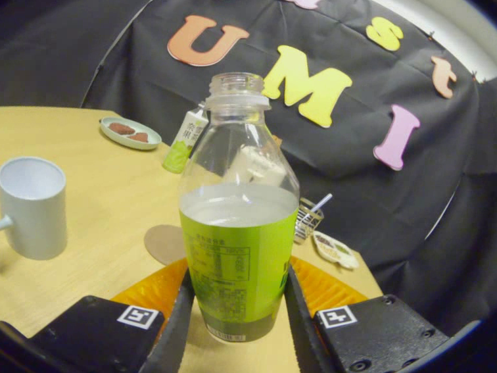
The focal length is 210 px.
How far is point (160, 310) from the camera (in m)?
0.076
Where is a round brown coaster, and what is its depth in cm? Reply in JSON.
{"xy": [164, 237], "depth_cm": 30.4}
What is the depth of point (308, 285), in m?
0.101
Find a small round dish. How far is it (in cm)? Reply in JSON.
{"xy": [140, 128], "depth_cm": 69.5}
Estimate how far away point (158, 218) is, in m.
0.347
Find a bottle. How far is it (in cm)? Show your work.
Pixel: (239, 185)
Edge pixels: (179, 206), (297, 206)
Size in pixels = 297 - 179 = 118 px
Physical size ≈ 5.8 cm
Depth = focal length · physical size / size in pixels = 210 · 5.8 / 118 = 10.3 cm
